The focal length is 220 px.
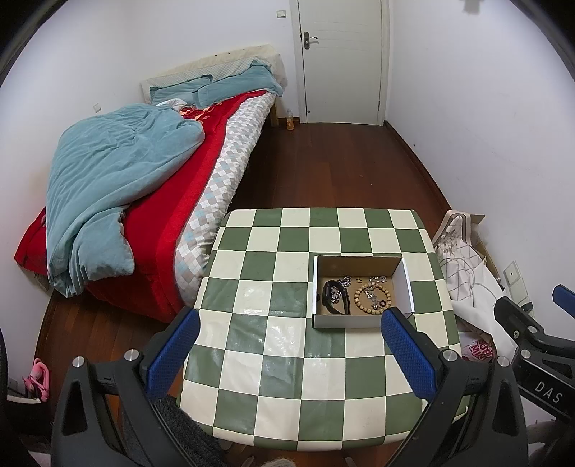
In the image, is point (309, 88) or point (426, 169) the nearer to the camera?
point (426, 169)

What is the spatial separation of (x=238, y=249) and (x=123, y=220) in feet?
1.34

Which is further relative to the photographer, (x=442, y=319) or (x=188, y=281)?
(x=188, y=281)

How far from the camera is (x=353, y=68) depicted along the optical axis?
5.220ft

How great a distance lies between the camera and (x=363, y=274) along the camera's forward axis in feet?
1.47

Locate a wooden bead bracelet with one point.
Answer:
[372,300]

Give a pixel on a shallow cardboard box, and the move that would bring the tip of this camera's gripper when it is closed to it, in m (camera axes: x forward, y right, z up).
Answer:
(405, 283), offset (0.240, 0.218, -0.041)

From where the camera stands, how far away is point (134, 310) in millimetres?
655

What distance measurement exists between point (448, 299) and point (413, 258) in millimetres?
136

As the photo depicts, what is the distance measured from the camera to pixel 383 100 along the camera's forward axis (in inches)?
71.63

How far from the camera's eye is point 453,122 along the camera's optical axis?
0.89 m

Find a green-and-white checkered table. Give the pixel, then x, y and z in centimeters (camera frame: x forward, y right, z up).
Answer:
(272,359), at (36.3, -3.0, -21.2)

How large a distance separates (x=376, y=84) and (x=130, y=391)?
2.53 m

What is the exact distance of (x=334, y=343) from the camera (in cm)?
37.3

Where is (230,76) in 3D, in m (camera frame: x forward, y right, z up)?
(1.598, -0.562, 1.586)

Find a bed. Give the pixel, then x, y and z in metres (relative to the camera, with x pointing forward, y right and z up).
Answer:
(151,187), at (0.624, -0.468, 0.190)

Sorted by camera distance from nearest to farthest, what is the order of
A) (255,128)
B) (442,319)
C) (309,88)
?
(442,319) < (255,128) < (309,88)

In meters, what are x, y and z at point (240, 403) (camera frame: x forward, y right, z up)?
(0.309, -0.086, -0.285)

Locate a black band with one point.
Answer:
(336, 300)

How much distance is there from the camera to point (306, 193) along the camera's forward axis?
4.450 ft

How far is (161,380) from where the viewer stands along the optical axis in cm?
6.5

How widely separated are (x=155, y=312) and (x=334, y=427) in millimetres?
637
